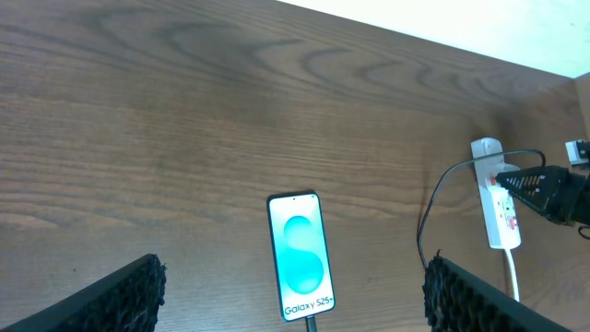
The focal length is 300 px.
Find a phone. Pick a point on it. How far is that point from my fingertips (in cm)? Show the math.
Where the fingertips would meet: pixel (294, 272), depth ≈ 9.5 cm
Phone: pixel (298, 235), depth ≈ 40.3 cm
Ahead = object depth - fingertip depth = 40.3 - 9.5 = 30.8 cm
Right of the fingertips ≈ 0.2 cm
Down from the fingertips ≈ 5.9 cm
Straight-line distance = √(ahead² + right² + down²) = √(30.8² + 0.2² + 5.9²) = 31.4 cm
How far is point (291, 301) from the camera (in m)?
0.381
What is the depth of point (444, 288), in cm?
8.3
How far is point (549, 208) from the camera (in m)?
0.436
